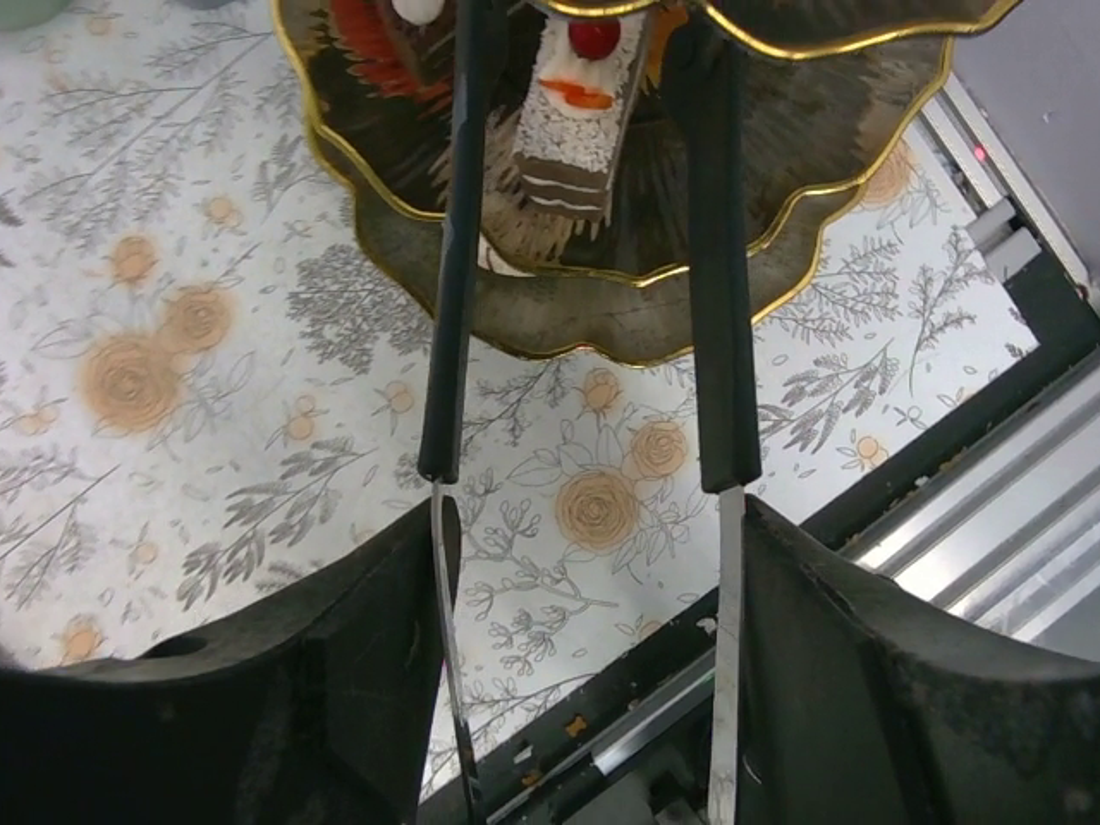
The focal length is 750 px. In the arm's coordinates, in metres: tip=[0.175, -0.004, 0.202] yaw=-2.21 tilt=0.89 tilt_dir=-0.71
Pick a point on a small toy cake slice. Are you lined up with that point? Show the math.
Small toy cake slice: at (592, 50)
Spot straight below the gripper: (559, 466)
Offset right in the picture ~ 0.004 m
Offset up in the picture ~ 0.114 m
Picture right, in the arm's axes = (cos(yaw), sin(yaw)) = (cos(-2.21), sin(-2.21)) = (-0.597, -0.803)
Picture up, in the arm's axes = (-sin(yaw), cos(yaw)) = (0.803, -0.597)
Move = offset right * picture right + offset up * picture up = 0.004 * (-0.597, -0.803) + 0.114 * (0.803, -0.597) = (0.089, -0.071) m
Goal = tip + move = (0.175, -0.004) + (0.089, -0.071) = (0.264, -0.075) m
Distance to move = sqrt(0.089**2 + (-0.071)**2) = 0.114 m
Lined up (within 0.02 m)? 0.114 >= 0.02, so no
